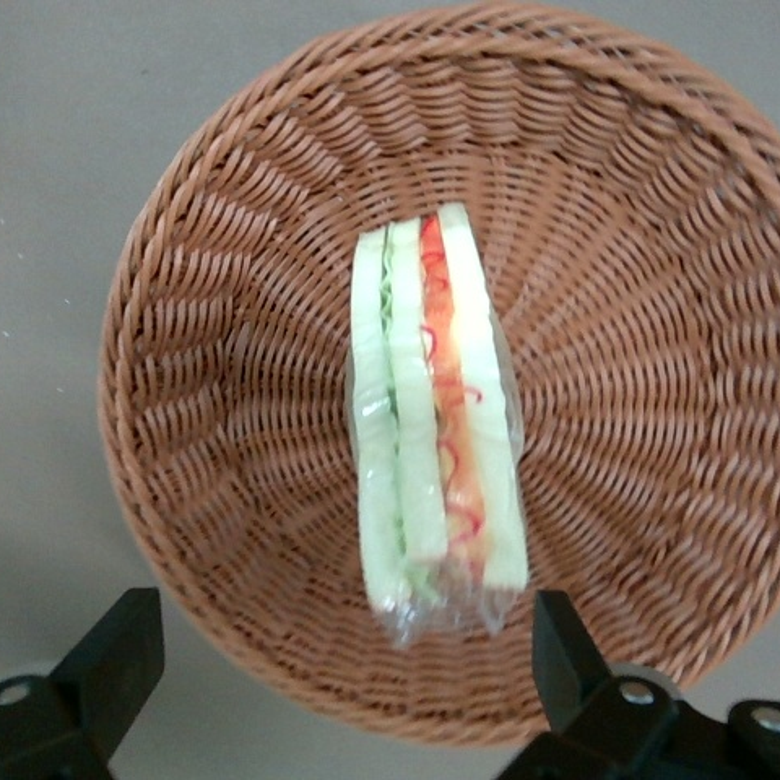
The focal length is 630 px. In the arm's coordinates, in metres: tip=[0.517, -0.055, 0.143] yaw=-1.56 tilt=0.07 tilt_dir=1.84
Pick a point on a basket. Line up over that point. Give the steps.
Basket: pixel (688, 325)
Where the gripper would land: (360, 571)
Gap right in the image ≈ 0.130 m
Gap up in the image ≈ 0.061 m
Image right, in the arm's axes = (cos(yaw), sin(yaw)) = (cos(-1.56), sin(-1.56)) = (0.011, -1.000)
Image up, in the arm's axes = (-sin(yaw), cos(yaw)) = (1.000, 0.011)
Move = gap right × image right + gap up × image up = 0.130 × (0.011, -1.000) + 0.061 × (1.000, 0.011) = (0.062, -0.129) m
Target = tip + move = (0.517, -0.055) + (0.062, -0.129) = (0.579, -0.184) m
Distance to move = √(0.062² + (-0.129)²) = 0.143 m
Lined up before the move (within 0.02 m)? 0.143 ≥ 0.02, so no
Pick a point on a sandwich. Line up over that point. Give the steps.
Sandwich: pixel (436, 439)
Where the gripper would land: (360, 571)
Gap right in the image ≈ 0.021 m
Gap up in the image ≈ 0.034 m
Image right, in the arm's axes = (cos(yaw), sin(yaw)) = (cos(-1.56), sin(-1.56)) = (0.011, -1.000)
Image up, in the arm's axes = (-sin(yaw), cos(yaw)) = (1.000, 0.011)
Move = gap right × image right + gap up × image up = 0.021 × (0.011, -1.000) + 0.034 × (1.000, 0.011) = (0.034, -0.021) m
Target = tip + move = (0.517, -0.055) + (0.034, -0.021) = (0.551, -0.076) m
Distance to move = √(0.034² + (-0.021)²) = 0.040 m
Lined up before the move (within 0.02 m)? 0.040 ≥ 0.02, so no
